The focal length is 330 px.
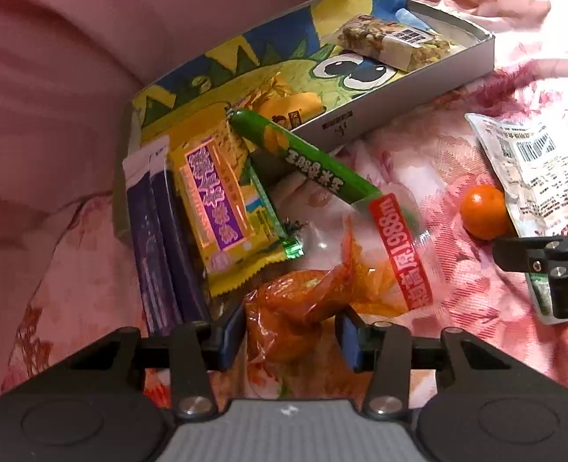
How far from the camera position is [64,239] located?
288 millimetres

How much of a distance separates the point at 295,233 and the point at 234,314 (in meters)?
0.081

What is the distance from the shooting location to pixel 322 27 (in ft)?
1.171

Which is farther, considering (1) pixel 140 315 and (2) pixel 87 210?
(2) pixel 87 210

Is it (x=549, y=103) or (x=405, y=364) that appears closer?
(x=405, y=364)

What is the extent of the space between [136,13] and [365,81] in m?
0.312

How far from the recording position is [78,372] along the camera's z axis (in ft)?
0.208

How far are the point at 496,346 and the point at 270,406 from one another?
0.136 meters

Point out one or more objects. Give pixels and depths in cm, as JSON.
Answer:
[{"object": "granola bar", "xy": [394, 42], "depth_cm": 23.7}, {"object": "open shallow box", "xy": [433, 77], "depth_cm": 20.7}, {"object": "pink cushion", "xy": [48, 59], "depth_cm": 27.4}, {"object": "green stick pack", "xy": [310, 160], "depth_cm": 18.7}]

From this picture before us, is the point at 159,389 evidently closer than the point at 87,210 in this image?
Yes

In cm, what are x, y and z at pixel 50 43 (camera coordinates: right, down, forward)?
(-28.2, -22.5, 26.4)

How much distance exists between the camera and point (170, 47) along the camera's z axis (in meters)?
0.390

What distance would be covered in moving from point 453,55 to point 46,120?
0.434 m

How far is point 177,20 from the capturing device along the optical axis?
370 millimetres

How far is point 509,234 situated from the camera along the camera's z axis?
0.530ft

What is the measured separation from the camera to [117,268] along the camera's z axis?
23.9 centimetres

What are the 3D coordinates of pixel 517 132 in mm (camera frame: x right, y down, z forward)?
(178, -76, 193)

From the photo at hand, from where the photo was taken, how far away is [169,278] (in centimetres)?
18.0
